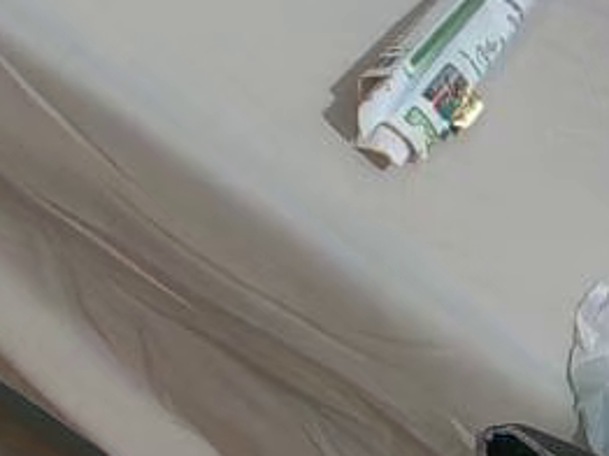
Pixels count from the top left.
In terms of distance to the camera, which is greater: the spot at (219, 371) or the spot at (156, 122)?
The spot at (219, 371).
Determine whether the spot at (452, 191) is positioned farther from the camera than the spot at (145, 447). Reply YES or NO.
NO.
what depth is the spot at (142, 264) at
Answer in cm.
39.8 cm.
